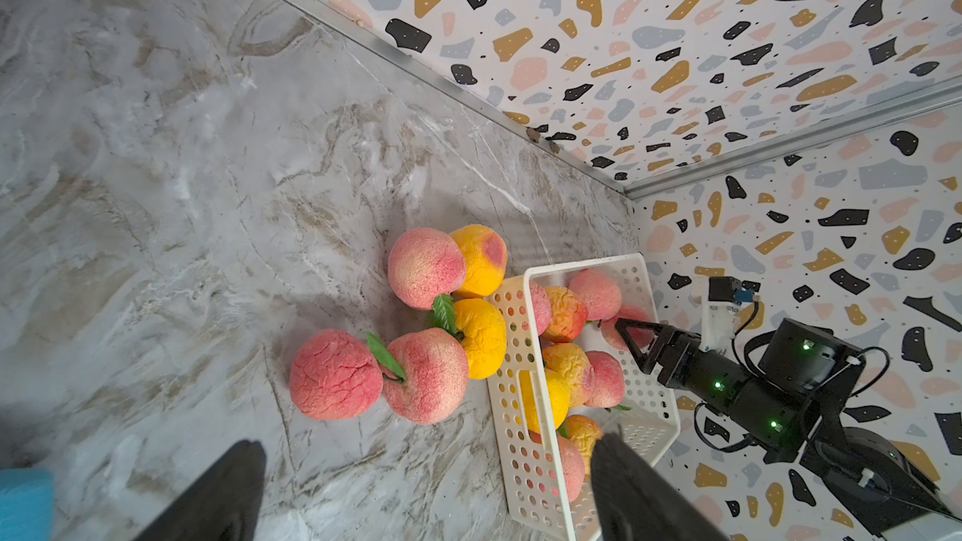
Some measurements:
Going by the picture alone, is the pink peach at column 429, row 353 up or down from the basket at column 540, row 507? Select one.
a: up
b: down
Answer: a: up
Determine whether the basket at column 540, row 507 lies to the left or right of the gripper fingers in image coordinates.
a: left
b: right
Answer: b: right
